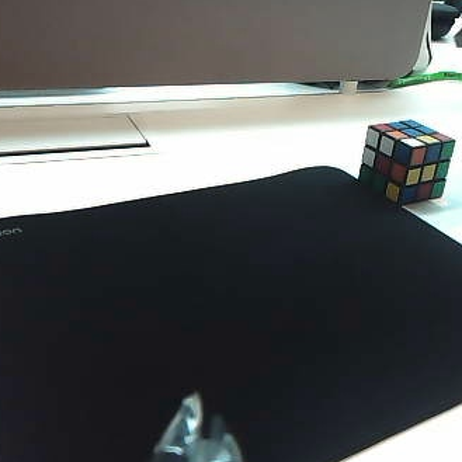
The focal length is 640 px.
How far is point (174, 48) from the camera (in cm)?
73.5
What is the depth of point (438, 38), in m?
1.26
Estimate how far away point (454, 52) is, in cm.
117.8
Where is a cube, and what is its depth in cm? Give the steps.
Pixel: (406, 157)
Endpoints: (364, 151), (446, 172)
Size in pixels = √((446 − 364)² + (172 − 151)²) = 85 px
Real size ≈ 7.5 cm
Distance = focal length × real size / size in pixels = 640 × 7.5 / 85 = 56.5 cm
